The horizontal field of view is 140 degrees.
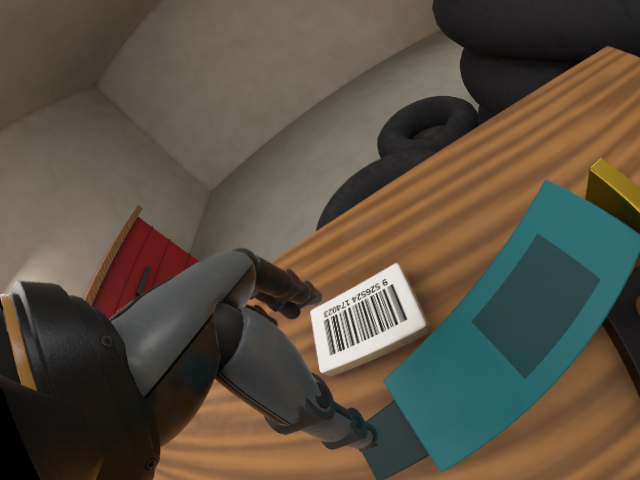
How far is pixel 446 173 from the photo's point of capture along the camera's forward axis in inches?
14.01

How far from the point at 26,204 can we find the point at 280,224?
2.84 meters

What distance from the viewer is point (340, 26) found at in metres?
3.22

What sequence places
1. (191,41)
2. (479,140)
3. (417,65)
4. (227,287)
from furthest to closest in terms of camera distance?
(191,41)
(417,65)
(479,140)
(227,287)

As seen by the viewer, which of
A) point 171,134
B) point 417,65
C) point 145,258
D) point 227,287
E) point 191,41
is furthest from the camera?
point 171,134

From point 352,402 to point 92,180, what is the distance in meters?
3.81

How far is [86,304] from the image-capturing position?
45 mm

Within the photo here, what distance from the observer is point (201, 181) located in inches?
184.39

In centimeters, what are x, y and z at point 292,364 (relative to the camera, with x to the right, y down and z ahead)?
(-1.0, 4.4, 8.5)

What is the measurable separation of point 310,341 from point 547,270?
0.29 m

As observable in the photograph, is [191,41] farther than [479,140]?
Yes

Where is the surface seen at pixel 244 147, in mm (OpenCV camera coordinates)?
(-1373, -1682, 4410)

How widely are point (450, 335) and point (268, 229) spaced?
7.587 feet

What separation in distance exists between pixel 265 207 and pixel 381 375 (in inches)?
102.52

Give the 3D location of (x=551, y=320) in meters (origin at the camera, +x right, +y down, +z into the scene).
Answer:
(0.138, 0.048, 0.107)

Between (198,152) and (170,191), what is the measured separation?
99.1cm

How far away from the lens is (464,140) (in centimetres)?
36.9

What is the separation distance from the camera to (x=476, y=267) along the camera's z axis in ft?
0.83

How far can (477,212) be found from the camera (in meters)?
0.29

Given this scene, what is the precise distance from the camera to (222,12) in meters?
2.77

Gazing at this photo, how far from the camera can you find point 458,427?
121mm

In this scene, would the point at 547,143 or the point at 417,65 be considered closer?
the point at 547,143

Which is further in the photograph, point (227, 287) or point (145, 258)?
point (145, 258)
